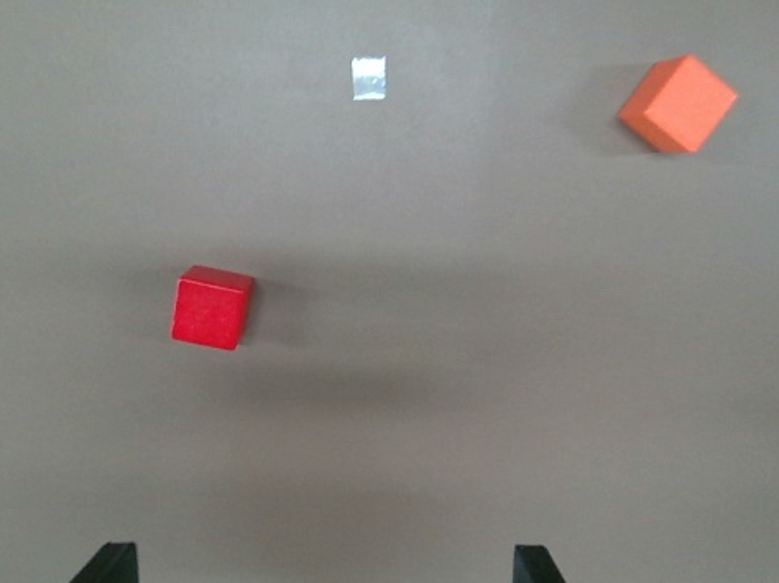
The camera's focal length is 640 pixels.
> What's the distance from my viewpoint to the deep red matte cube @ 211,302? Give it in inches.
roughly 18.5 in
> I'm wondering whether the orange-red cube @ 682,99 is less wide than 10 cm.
yes
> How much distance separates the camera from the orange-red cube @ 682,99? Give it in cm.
roughly 44.8 cm
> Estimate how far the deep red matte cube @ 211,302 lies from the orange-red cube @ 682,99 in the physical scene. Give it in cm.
roughly 36.9 cm
